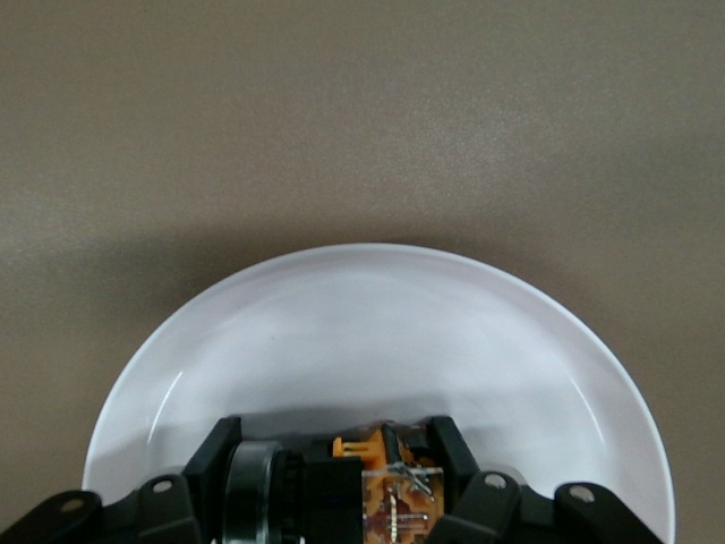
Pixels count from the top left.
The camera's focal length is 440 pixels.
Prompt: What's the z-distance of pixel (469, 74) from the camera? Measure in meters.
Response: 0.135 m

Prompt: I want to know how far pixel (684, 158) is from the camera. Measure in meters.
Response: 0.137 m

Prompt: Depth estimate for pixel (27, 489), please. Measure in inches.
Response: 6.2 in

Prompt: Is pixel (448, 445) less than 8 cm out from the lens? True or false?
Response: False

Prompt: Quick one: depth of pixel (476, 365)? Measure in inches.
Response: 5.7 in

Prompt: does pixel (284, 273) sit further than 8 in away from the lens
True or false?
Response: False

